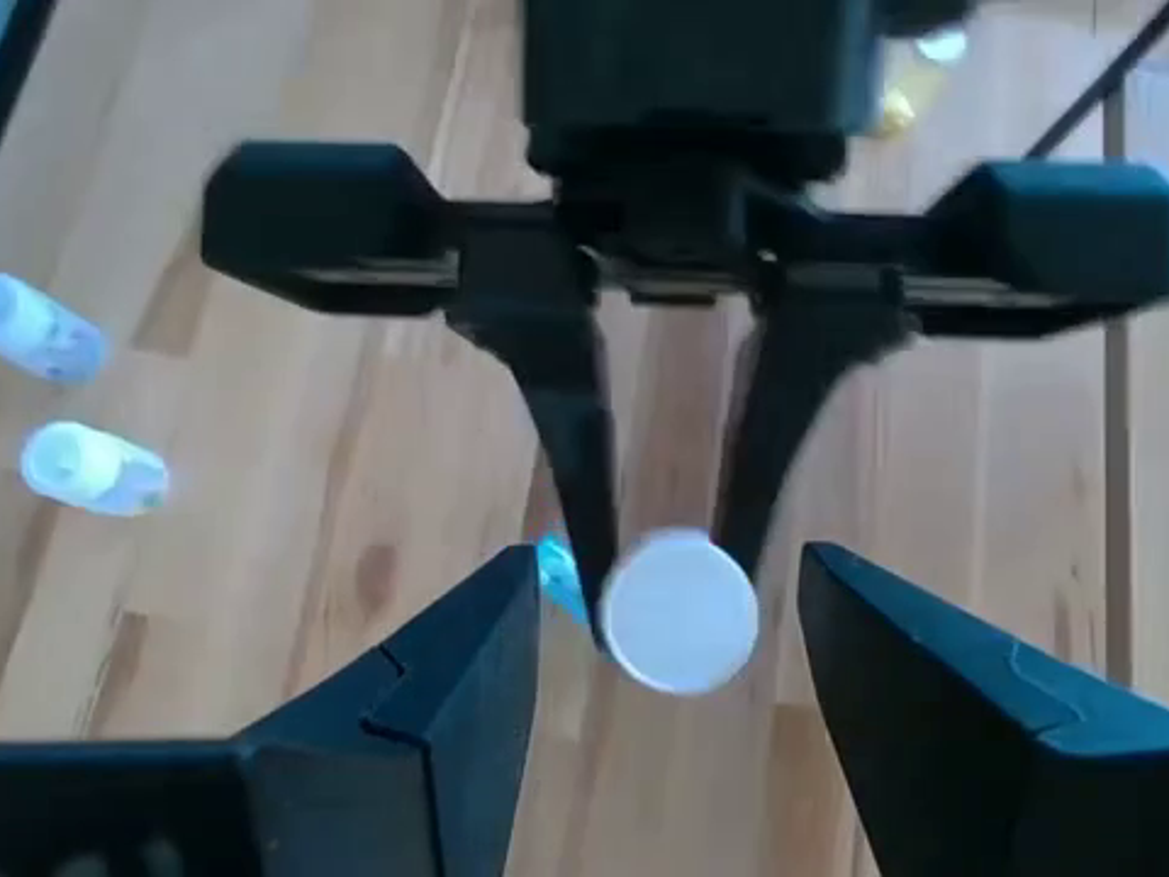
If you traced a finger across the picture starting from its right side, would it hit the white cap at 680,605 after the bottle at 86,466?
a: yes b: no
b

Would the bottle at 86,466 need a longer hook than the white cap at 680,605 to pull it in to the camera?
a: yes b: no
a

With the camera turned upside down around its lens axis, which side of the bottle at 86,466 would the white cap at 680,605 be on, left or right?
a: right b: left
b

